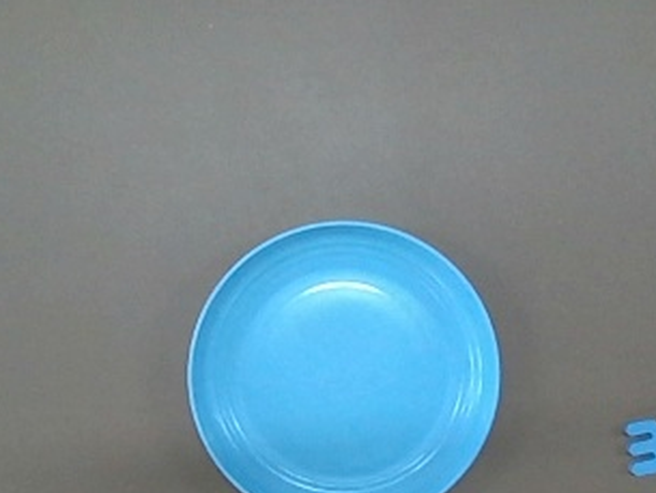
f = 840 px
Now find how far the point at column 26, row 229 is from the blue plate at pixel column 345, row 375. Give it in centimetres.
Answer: 23.1 cm.
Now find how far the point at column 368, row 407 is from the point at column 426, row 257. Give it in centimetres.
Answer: 10.6 cm.
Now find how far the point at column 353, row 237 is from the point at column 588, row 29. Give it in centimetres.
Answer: 20.5 cm.
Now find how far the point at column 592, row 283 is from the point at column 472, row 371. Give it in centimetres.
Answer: 10.1 cm.
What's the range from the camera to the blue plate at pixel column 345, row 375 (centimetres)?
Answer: 54.6 cm.
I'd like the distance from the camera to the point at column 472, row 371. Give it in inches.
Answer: 21.1 in.
